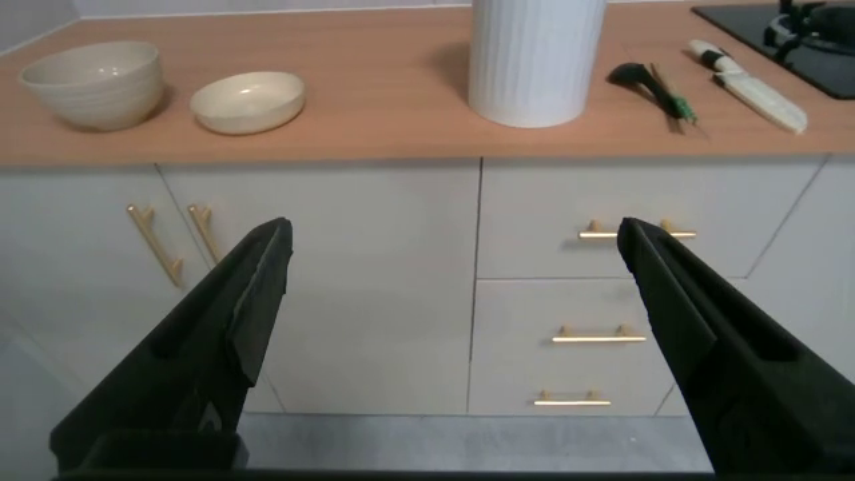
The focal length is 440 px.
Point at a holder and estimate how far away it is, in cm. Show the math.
Pixel: (532, 56)
Endpoints: (469, 64), (593, 64)
Size in pixels = 593 − 469 = 124 px
True size ≈ 14.1 cm
Depth = focal length × true size / size in pixels = 440 × 14.1 / 124 = 50.0 cm
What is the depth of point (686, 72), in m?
0.612
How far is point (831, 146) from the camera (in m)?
0.498
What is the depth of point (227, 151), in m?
0.508
